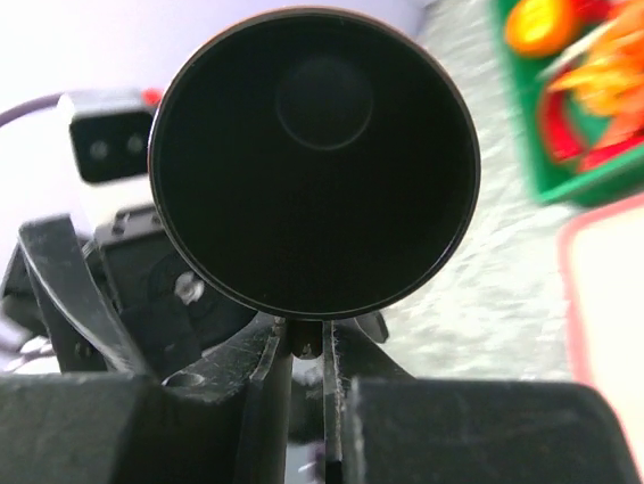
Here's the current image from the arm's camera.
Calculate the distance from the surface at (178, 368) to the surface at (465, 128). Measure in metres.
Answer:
~0.181m
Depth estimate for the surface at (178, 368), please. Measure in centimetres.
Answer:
~21.8cm
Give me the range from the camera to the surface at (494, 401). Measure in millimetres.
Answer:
~33mm
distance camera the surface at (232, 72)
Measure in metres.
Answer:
~0.102m
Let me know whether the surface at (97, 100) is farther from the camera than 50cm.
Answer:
no
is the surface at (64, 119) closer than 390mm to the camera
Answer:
yes
